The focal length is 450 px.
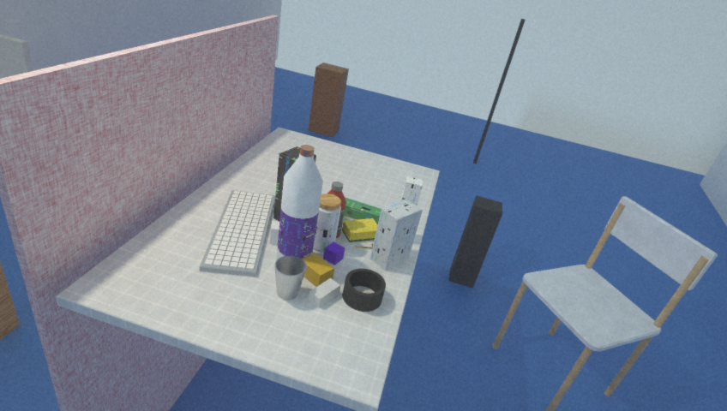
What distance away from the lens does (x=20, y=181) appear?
791 millimetres

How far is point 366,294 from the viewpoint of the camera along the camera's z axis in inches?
38.92

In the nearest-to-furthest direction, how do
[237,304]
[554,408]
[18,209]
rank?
[18,209]
[237,304]
[554,408]

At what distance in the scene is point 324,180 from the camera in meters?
1.507

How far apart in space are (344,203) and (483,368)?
1.348m

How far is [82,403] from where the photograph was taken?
114.4 cm

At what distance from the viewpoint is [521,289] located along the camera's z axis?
202.0 centimetres

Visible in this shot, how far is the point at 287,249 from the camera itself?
3.462ft

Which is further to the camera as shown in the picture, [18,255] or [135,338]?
[135,338]

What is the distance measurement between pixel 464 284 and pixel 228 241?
5.857ft

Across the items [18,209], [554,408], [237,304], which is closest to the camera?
[18,209]

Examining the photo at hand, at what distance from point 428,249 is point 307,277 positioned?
6.138 feet

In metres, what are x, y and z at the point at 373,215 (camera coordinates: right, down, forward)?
(0.029, 0.029, 1.302)

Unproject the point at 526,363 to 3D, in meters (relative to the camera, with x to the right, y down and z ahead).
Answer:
(0.796, 0.770, 2.173)

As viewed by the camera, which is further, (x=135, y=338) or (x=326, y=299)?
(x=135, y=338)

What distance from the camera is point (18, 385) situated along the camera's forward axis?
164.0cm

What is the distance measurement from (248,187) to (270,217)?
18.7cm

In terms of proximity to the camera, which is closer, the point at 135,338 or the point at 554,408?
the point at 135,338

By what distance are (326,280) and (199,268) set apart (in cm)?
29.2

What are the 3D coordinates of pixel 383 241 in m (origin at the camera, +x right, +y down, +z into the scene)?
(0.051, 0.090, 1.124)

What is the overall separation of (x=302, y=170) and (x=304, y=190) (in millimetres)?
43

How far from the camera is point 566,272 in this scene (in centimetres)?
207.7

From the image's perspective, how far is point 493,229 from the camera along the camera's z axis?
238.3 centimetres
